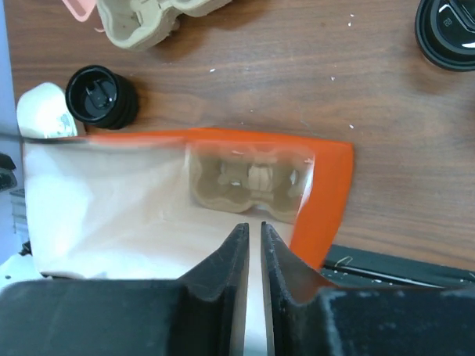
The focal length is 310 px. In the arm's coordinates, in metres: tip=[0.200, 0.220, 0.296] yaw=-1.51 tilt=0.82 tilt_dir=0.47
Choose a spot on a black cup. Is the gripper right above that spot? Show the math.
Black cup: pixel (102, 98)
Going straight down, the gripper lands at: (338, 178)
Gap right in the image ≈ -0.355 m
Gap up in the image ≈ 0.115 m
Image right, in the arm's axes = (cos(yaw), sin(yaw)) = (cos(-1.51), sin(-1.51)) = (0.061, -0.998)
Image up, in the arm's axes = (-sin(yaw), cos(yaw)) = (0.998, 0.061)
Move = gap right · image right + gap up · image up = -0.355 · (0.061, -0.998) + 0.115 · (0.998, 0.061) = (0.093, 0.361) m
Target = tip + move = (0.200, 0.220) + (0.093, 0.361) = (0.293, 0.581) m
Distance to move = √(0.093² + 0.361²) = 0.373 m
Lined up (within 0.02 m)? 0.373 ≥ 0.02, so no
